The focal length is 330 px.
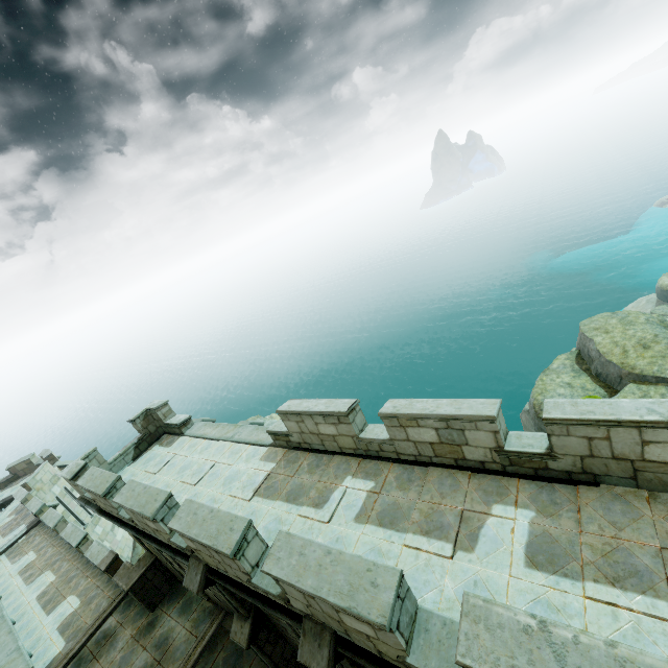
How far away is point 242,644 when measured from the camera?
305 inches

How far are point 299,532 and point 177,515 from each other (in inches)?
102

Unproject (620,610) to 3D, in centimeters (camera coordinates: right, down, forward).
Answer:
(356, 343, 414)

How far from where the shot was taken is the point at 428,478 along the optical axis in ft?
22.8

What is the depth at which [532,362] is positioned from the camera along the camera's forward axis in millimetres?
55406

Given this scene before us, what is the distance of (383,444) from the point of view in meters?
7.71

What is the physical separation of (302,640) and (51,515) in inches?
818

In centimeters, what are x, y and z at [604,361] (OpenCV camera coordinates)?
(1078, 110, 1330)

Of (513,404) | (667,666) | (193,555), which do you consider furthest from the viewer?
(513,404)

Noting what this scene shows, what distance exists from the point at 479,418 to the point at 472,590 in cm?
258

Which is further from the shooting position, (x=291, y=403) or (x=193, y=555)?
(x=291, y=403)

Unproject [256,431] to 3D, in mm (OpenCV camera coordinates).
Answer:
(-2639, 3312, 11336)

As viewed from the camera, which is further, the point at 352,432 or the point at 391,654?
the point at 352,432

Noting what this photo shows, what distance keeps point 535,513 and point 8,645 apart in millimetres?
20413

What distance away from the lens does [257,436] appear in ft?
36.2

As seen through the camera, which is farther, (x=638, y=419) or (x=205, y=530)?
(x=205, y=530)

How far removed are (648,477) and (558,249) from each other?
92134mm

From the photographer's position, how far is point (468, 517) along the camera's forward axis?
19.5 feet

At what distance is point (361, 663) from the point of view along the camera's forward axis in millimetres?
4789

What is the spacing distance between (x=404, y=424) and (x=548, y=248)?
8959 cm

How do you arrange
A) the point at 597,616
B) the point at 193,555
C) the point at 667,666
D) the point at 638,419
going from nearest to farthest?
the point at 667,666 < the point at 597,616 < the point at 638,419 < the point at 193,555

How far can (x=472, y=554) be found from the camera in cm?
538

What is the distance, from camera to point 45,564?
18016mm
